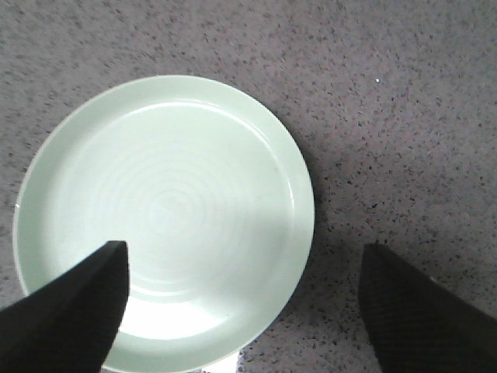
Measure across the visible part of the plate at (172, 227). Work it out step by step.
True span ≈ 19.3 cm
Edges: (51, 133), (280, 311)
Apparent span = √((280 − 51)² + (311 − 133)²) = 290 px
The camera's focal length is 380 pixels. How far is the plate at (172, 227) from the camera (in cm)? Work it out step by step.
Depth = focal length × true span / apparent span = 380 × 19.3 / 290 = 25.3 cm
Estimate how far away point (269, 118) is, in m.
0.269
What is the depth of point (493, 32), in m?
0.304
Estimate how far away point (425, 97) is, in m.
0.288
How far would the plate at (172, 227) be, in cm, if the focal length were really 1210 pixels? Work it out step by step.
Depth = focal length × true span / apparent span = 1210 × 19.3 / 290 = 80.5 cm
